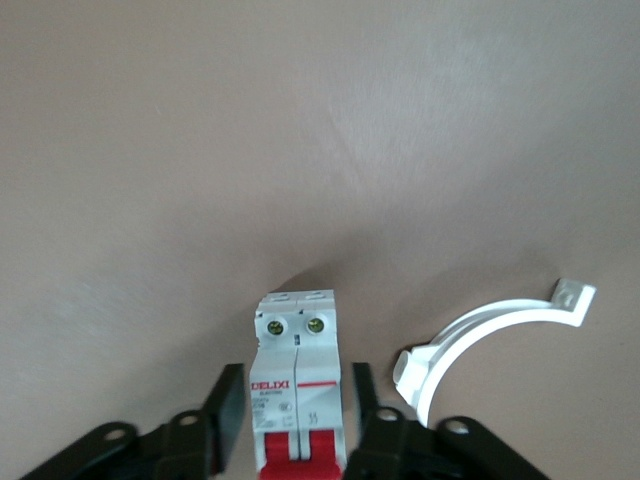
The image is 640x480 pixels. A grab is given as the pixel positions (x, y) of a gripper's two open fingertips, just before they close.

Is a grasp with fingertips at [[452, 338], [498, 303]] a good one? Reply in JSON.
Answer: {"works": false, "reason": "too_narrow"}

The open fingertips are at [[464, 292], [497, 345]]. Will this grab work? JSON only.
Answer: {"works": true}

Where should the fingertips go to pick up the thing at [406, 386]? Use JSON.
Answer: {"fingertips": [[461, 297], [489, 343]]}

